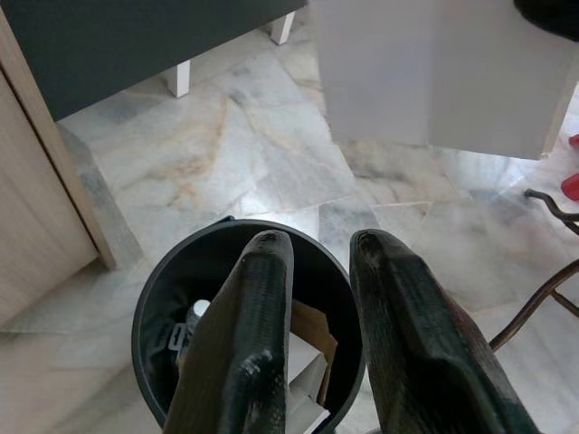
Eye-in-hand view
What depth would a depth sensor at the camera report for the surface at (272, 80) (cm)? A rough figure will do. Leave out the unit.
108
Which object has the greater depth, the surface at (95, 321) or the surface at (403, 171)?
surface at (403, 171)
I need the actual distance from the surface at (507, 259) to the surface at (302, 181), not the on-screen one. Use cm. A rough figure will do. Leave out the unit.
62
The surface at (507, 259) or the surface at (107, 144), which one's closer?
surface at (107, 144)
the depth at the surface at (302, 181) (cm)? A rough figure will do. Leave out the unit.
95
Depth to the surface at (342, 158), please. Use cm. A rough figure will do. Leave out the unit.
102
